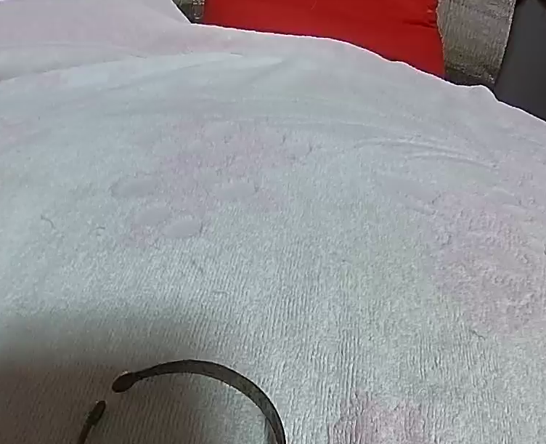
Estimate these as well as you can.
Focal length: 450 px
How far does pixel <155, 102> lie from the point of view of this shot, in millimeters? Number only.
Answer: 325
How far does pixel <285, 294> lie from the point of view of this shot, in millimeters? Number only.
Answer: 170
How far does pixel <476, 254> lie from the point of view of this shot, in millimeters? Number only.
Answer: 216
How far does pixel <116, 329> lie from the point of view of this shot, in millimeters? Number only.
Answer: 147
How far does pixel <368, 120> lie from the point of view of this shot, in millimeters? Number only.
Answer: 341
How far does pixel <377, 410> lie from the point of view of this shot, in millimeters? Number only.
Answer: 133
